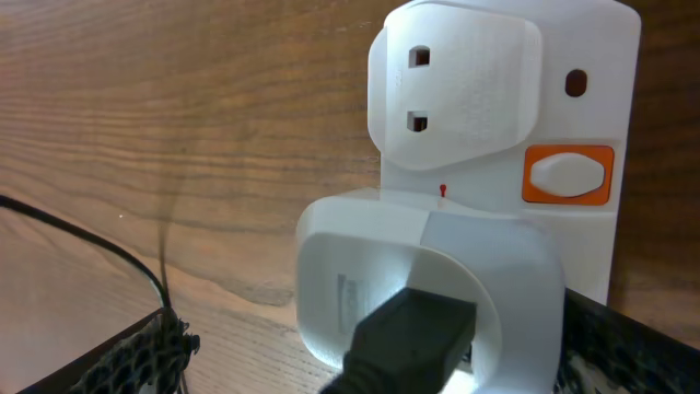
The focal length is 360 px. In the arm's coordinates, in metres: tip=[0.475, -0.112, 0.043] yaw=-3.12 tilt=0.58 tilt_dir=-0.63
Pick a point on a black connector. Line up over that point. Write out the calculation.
Black connector: at (411, 339)
Going straight down, the gripper lands at: (346, 325)
Offset right in the image ~ 0.027 m
Offset up in the image ~ 0.014 m (measured parallel to the ground, though from here the point appears below the landing spot)
Image right, in the arm's axes = (cos(yaw), sin(yaw)) = (cos(-3.12), sin(-3.12)) = (-1.000, -0.022)
Image up, in the arm's axes = (-sin(yaw), cos(yaw)) = (0.022, -1.000)
Move = offset right * image right + offset up * image up = 0.027 * (-1.000, -0.022) + 0.014 * (0.022, -1.000) = (-0.027, -0.015) m
New position = tip + move = (0.475, -0.112) + (-0.027, -0.015) = (0.448, -0.127) m
Distance to move = sqrt((-0.027)**2 + (-0.015)**2) = 0.031 m
Already lined up (within 0.02 m)? 0.031 >= 0.02, so no
